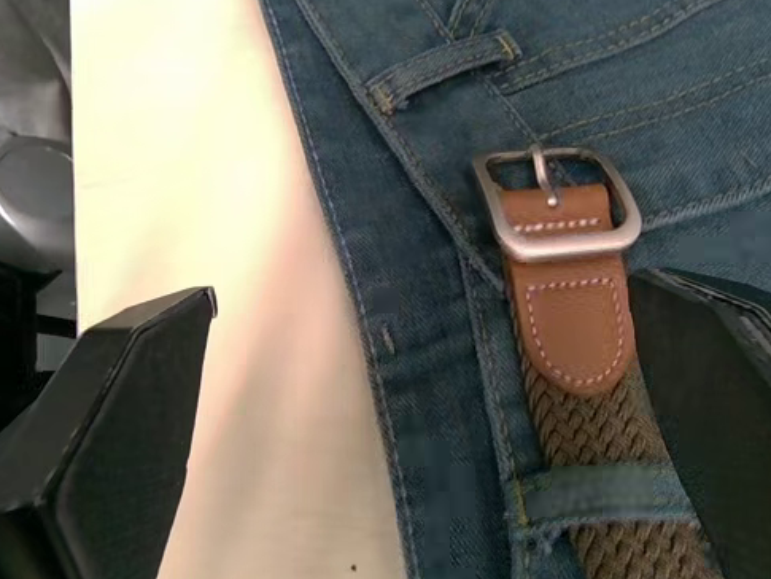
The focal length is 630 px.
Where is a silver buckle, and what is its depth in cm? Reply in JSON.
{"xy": [531, 248], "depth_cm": 15.1}
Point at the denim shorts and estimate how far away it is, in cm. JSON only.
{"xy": [676, 15], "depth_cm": 20.0}
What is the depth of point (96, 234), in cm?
22.8
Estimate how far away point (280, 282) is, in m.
0.20
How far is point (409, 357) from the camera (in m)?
0.16
